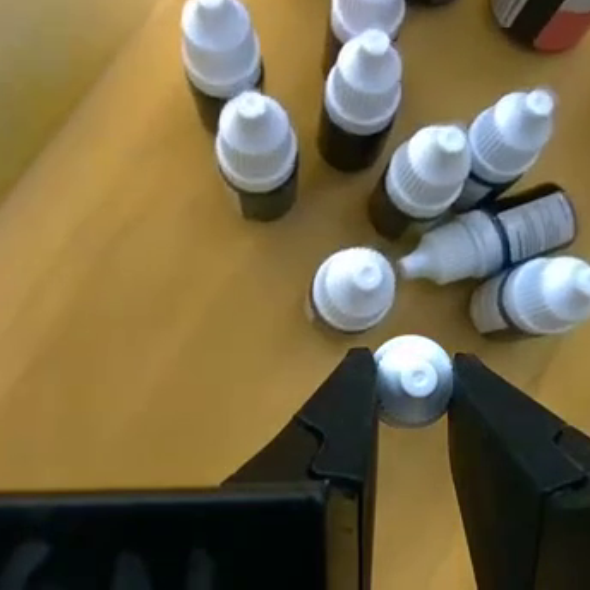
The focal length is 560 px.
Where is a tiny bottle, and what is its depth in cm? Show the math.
Pixel: (361, 107)
Edges: (325, 95), (398, 106)
Size in the image = sqrt((398 - 325)^2 + (106 - 95)^2) = 74 px
Actual size: about 1.7 cm
Distance from the camera = focal length * actual size / size in the image = 560 * 1.7 / 74 = 12.9 cm
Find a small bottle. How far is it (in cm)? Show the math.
Pixel: (254, 143)
Edges: (216, 156), (297, 156)
Size in the image = 297 - 216 = 81 px
Actual size: about 1.7 cm
Distance from the camera = focal length * actual size / size in the image = 560 * 1.7 / 81 = 11.8 cm
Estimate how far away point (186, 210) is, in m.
0.150
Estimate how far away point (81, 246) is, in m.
0.144
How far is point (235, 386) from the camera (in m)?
0.144
